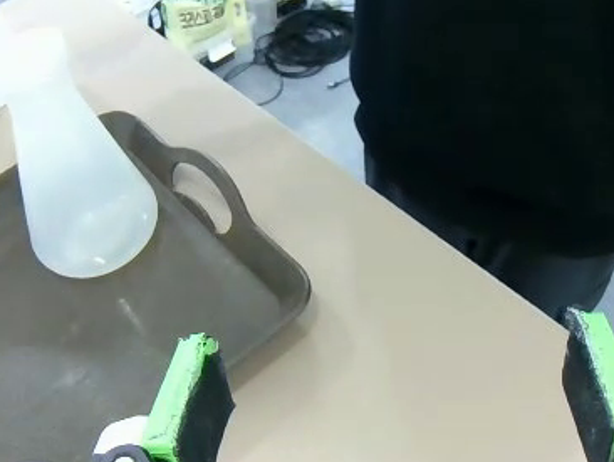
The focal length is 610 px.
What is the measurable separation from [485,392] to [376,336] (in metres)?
0.080

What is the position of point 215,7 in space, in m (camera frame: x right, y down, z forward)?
(-0.309, -0.713, 1.870)

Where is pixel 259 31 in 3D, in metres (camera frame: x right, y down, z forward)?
(-0.183, -0.713, 2.115)

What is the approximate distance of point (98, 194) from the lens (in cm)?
40.7

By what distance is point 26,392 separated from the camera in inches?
15.00

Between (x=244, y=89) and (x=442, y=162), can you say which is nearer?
(x=442, y=162)

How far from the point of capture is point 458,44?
1.436 ft

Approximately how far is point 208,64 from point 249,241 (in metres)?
1.669

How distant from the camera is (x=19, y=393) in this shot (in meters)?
0.381

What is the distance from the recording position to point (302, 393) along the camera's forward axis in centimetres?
37.3

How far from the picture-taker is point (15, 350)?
404 millimetres

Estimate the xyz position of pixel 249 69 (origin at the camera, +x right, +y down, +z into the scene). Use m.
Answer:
(-0.206, -0.548, 2.041)

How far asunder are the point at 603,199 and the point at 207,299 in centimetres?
32.5

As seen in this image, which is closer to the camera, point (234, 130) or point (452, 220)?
point (234, 130)

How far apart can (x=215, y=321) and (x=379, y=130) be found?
274 millimetres

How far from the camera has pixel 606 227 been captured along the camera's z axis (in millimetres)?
497

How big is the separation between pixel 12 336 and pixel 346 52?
1796 mm

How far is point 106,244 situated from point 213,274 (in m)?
0.082

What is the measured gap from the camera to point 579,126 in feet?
1.379

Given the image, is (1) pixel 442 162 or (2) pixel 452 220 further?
(2) pixel 452 220

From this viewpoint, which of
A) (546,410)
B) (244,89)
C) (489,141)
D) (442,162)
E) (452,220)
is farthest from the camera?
(244,89)

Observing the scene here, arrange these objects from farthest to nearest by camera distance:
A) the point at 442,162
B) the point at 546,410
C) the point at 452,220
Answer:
1. the point at 452,220
2. the point at 442,162
3. the point at 546,410

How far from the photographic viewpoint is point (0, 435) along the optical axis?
360 mm
